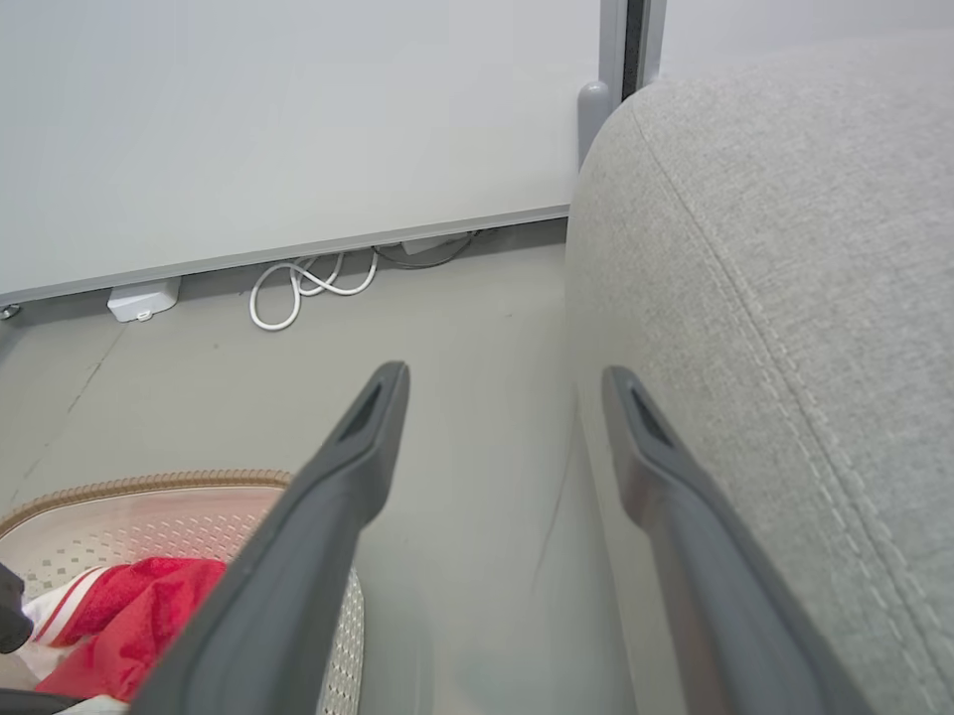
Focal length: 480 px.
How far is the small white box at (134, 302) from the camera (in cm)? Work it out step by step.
True span: about 9.8 cm
Endpoints: (109, 307), (177, 296)
Span in the image = sqrt((177 - 109)^2 + (307 - 296)^2) = 69 px
Depth = focal length * true span / span in the image = 480 * 9.8 / 69 = 68.2 cm
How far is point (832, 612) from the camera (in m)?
0.114
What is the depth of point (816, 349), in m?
0.145
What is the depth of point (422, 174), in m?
0.635
